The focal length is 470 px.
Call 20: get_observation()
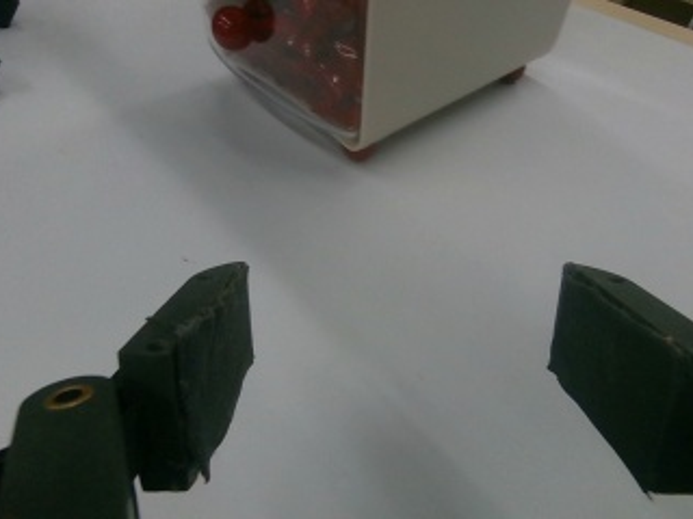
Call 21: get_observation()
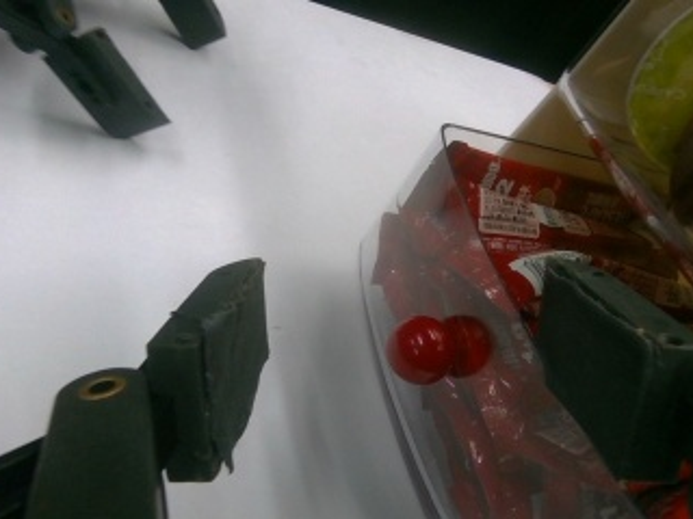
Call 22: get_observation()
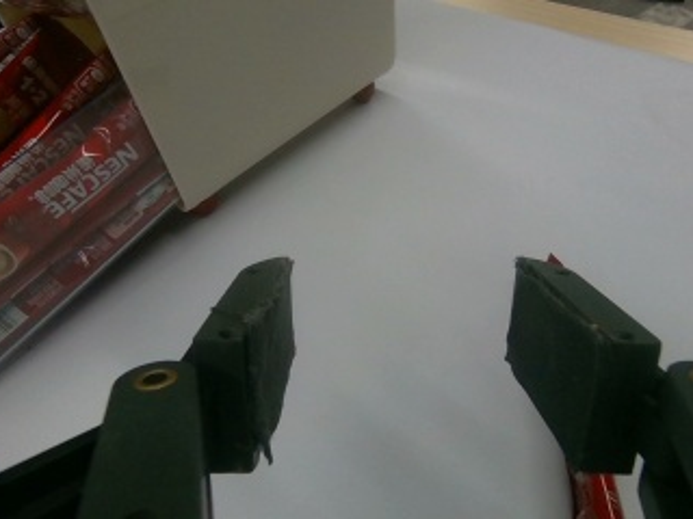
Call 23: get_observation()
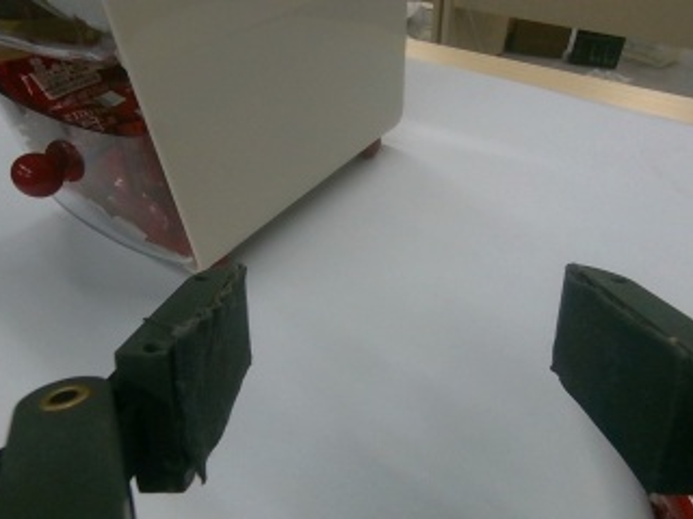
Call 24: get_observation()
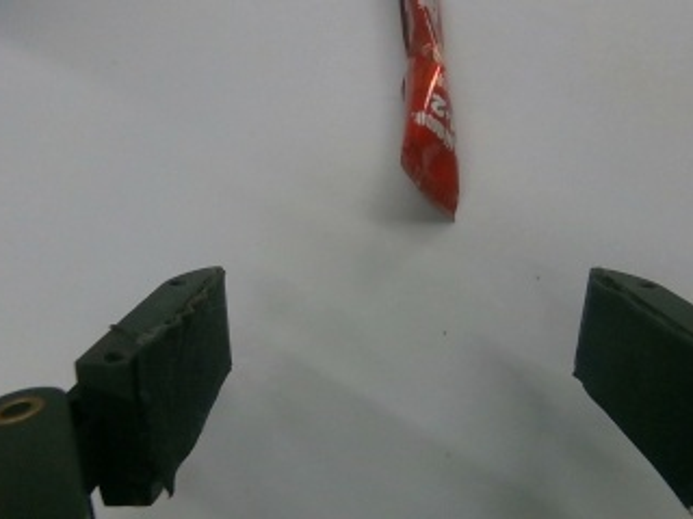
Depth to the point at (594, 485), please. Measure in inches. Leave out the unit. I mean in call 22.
5.2
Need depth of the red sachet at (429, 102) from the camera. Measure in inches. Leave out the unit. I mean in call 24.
5.2
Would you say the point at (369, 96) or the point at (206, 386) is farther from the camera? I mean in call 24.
point at (369, 96)
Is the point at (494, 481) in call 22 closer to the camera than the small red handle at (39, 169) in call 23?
Yes.
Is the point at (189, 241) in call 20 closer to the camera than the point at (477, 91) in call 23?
Yes.
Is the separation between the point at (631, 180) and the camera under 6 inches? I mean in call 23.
No.
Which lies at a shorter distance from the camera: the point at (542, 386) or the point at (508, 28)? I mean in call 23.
point at (542, 386)
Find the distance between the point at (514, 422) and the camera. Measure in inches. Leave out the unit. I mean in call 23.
6.3
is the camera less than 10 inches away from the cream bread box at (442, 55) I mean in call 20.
Yes.
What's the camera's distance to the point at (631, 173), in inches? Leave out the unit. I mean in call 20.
9.1
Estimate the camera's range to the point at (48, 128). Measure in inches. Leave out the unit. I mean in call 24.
6.4
